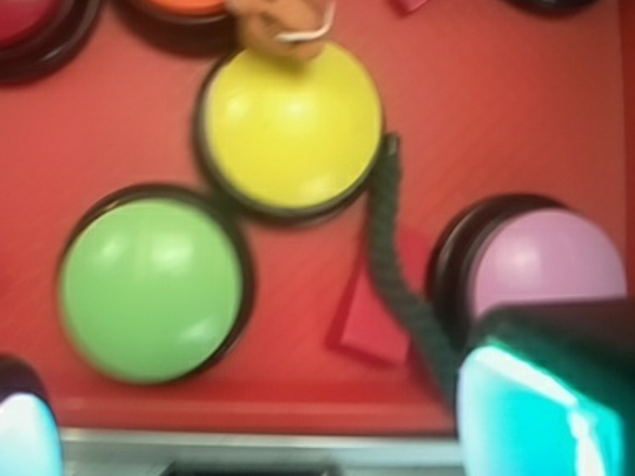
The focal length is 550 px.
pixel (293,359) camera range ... 252 mm
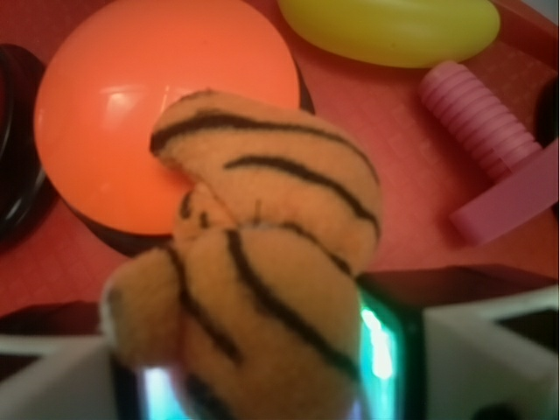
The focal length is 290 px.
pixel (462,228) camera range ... 88 mm
